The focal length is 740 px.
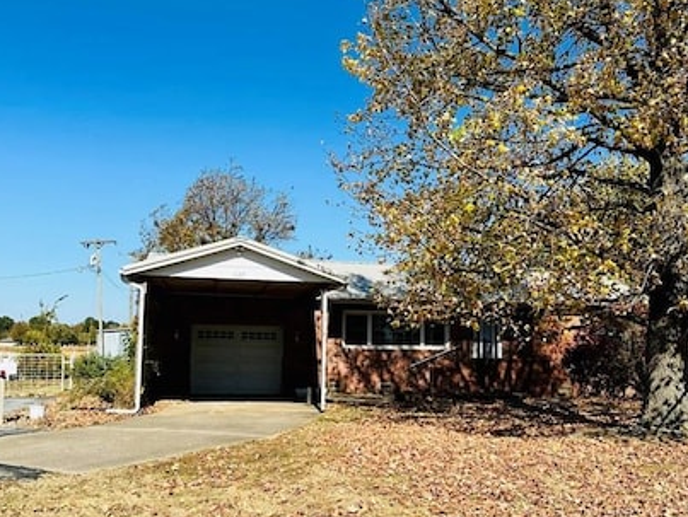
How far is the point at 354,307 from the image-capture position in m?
21.4

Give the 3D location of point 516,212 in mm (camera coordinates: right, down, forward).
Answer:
(2542, -670, 10925)

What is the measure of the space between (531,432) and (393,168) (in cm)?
535

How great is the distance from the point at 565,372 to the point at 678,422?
10.1 meters

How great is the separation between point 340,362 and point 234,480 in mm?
12772

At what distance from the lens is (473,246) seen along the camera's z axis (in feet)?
38.1

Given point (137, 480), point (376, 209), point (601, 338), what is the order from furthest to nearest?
point (601, 338) → point (376, 209) → point (137, 480)

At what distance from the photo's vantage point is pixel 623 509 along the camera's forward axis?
737 cm

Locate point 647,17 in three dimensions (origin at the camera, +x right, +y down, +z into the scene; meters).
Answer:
(4.27, -3.37, 10.59)

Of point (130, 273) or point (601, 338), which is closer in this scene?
point (130, 273)

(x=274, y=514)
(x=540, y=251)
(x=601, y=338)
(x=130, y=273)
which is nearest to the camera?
(x=274, y=514)

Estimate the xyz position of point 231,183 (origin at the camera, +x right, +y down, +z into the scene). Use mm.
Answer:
(-6116, -4036, 40881)

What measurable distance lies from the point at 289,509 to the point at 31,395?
17.9 meters

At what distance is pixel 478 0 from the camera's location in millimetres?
10893

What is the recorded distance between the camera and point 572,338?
21766 millimetres

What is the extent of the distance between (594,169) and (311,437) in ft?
22.4

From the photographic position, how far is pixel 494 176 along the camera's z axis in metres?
10.5

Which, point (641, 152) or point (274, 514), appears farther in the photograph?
point (641, 152)

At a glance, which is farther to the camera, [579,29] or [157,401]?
[157,401]

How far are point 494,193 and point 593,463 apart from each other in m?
4.01

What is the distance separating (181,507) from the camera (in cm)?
733

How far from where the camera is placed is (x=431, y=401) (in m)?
18.7

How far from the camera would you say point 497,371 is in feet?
71.9
